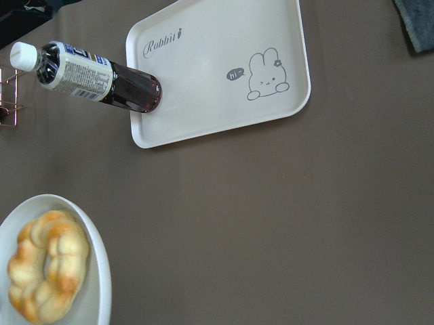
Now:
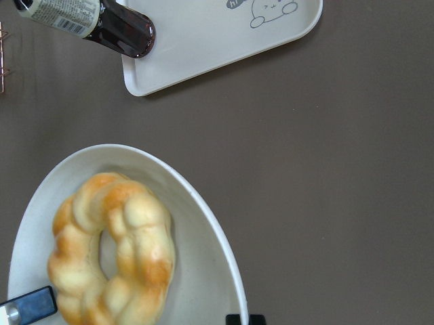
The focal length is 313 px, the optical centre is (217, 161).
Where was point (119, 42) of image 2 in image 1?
[127, 102]
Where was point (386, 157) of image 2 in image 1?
[363, 231]
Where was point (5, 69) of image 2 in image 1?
[18, 104]
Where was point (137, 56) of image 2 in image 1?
[144, 111]
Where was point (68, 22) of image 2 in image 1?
[84, 92]
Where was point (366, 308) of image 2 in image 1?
out of view
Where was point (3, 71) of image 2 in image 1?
[16, 106]
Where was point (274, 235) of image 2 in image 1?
[263, 290]
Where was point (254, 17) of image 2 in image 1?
[251, 91]
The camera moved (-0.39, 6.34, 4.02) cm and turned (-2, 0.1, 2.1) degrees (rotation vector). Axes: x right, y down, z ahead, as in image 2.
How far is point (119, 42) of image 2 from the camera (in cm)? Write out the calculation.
Match in image 1: (127, 102)
Lens distortion: small
Corrected for the turn = (127, 102) rotated by (2, -0.1, -2.1) degrees = (123, 94)
Disparity in y = 94 - 42 = 52 px
Pixels from centre = 94 - 161 = -67 px
Depth = (focal length × move down - pixels from centre × move ahead) / disparity = (313 × 6.34 - (-67) × 4.02) / 52 = (1984.42 - (-269.34)) / 52 = 2253.76 / 52 = 43.3 cm
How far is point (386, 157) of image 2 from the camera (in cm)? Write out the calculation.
Match in image 1: (363, 231)
Lens distortion: small
Corrected for the turn = (363, 231) rotated by (2, -0.1, -2.1) degrees = (364, 214)
Disparity in y = 214 - 157 = 57 px
Pixels from centre = 214 - 161 = 53 px
Depth = (focal length × move down - pixels from centre × move ahead) / disparity = (313 × 6.34 - 53 × 4.02) / 57 = (1984.42 - 213.06) / 57 = 1771.36 / 57 = 31.1 cm
